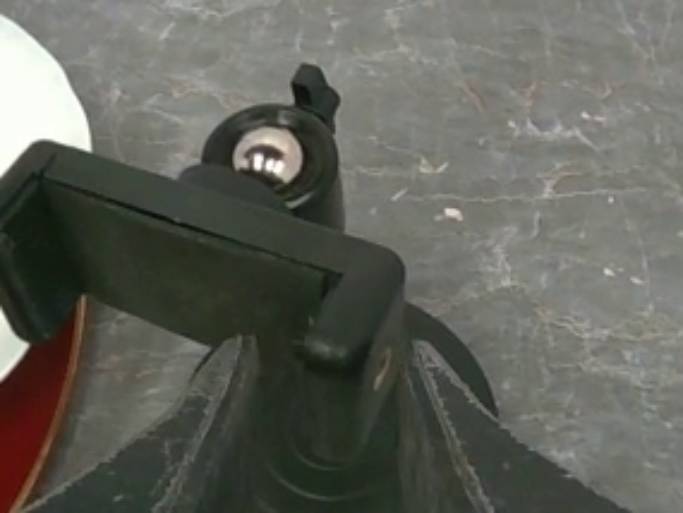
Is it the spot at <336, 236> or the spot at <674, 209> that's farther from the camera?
spot at <674, 209>

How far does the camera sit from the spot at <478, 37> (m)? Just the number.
0.421

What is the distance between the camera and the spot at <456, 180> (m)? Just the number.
0.383

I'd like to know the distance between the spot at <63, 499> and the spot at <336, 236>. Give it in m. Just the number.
0.074

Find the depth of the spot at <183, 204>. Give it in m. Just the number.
0.157

